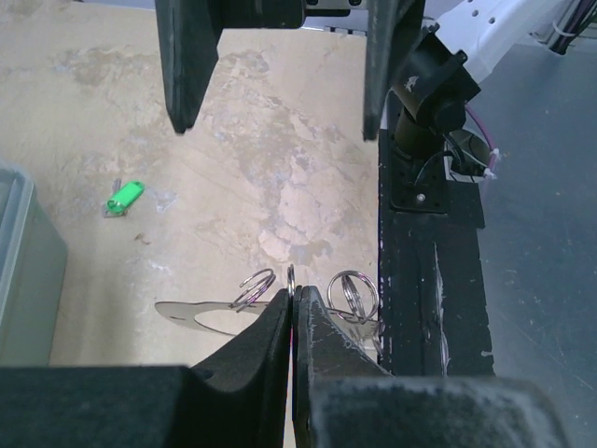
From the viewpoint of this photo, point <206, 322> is 0.398m away.
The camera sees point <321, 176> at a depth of 0.494m.
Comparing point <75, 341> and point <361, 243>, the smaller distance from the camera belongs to point <75, 341>.
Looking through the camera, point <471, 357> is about 0.379m away.
